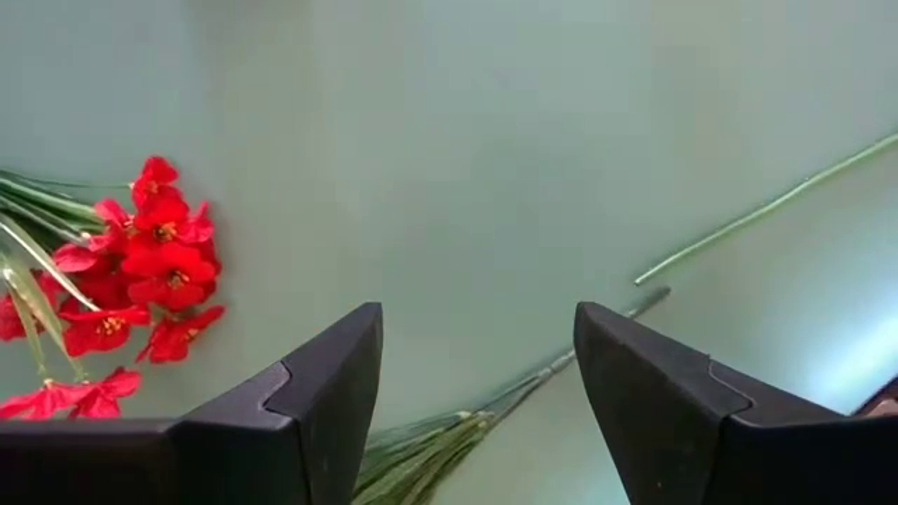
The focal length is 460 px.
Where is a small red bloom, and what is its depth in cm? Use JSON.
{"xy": [176, 331], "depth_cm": 22.5}
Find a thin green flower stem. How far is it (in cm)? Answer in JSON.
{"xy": [884, 145], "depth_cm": 24.1}
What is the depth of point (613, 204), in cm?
24.6
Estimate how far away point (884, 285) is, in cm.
23.9
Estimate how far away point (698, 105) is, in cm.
24.3
